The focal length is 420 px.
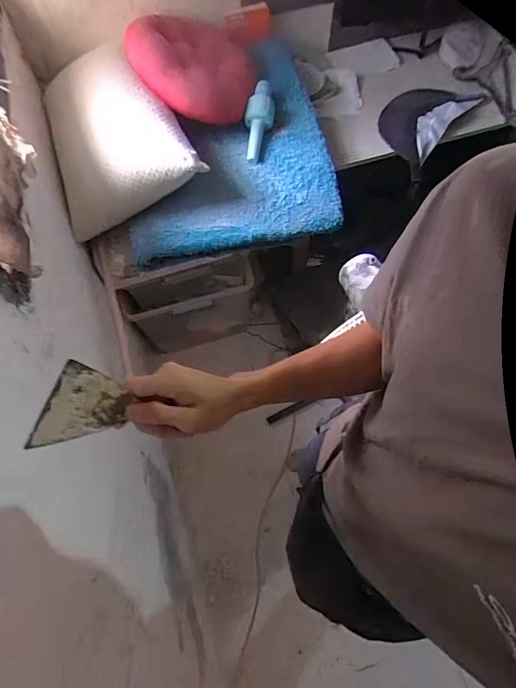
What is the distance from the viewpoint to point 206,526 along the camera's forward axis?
1.349 m

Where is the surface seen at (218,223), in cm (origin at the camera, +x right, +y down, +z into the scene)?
(-10.3, -31.1, 108.6)

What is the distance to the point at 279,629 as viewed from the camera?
4.118 feet

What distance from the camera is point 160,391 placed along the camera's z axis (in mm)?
395

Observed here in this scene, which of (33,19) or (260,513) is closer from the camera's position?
(33,19)

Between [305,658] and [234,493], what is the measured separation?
502mm

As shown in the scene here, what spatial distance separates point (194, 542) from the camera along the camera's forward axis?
1318 millimetres

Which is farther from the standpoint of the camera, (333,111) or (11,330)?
(333,111)

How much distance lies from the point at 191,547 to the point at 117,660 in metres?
0.739

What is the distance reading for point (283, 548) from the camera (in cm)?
137.9

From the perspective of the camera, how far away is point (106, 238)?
110.4 cm

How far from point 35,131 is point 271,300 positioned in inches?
40.01

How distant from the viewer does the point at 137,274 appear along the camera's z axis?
1194 millimetres

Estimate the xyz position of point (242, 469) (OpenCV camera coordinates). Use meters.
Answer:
(-0.053, 0.428, 1.434)

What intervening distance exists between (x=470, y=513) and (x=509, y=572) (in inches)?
1.50

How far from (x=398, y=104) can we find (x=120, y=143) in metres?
0.827

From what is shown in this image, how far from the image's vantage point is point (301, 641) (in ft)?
4.067

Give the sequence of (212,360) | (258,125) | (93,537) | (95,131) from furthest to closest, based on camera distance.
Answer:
(212,360), (258,125), (95,131), (93,537)

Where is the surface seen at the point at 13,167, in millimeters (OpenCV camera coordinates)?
(-424, -307, 728)

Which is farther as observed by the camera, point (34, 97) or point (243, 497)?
point (243, 497)

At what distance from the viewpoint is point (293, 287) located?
1.779m

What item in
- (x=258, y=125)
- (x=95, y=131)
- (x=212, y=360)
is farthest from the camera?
(x=212, y=360)

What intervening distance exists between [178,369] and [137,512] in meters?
0.732
